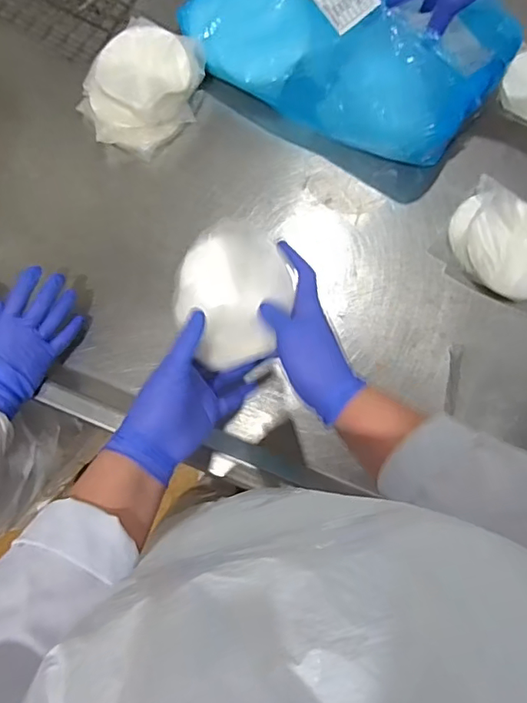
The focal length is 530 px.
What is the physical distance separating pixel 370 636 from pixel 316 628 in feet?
0.066

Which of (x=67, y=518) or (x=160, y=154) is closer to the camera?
(x=67, y=518)

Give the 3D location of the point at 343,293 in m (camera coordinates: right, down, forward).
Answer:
(0.101, -0.073, 0.671)

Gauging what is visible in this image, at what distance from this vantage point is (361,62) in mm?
655

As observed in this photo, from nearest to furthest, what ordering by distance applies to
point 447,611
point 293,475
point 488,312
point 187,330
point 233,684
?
point 233,684 → point 447,611 → point 187,330 → point 293,475 → point 488,312

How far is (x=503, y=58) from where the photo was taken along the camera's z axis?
0.677 metres

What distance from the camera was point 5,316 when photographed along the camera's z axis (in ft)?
1.919

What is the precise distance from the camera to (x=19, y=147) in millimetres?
737

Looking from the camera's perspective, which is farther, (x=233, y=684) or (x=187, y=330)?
(x=187, y=330)

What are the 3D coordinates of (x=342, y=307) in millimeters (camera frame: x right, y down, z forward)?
(99, -54, 667)

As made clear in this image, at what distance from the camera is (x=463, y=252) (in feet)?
2.212

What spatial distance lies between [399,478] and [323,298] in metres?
0.303

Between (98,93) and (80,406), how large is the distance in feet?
1.326

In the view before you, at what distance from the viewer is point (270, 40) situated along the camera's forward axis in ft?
2.288

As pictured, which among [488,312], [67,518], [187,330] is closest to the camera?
[67,518]

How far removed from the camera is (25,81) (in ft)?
2.501

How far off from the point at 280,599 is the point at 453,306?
0.542 metres

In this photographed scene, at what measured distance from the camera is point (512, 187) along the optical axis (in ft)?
2.350

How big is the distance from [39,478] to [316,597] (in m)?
0.592

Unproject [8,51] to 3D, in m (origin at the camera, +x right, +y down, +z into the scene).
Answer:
(-0.361, -0.424, 0.773)

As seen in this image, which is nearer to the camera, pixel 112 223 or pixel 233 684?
pixel 233 684

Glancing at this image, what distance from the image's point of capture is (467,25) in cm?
69.0

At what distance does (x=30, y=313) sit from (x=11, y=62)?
0.417 meters
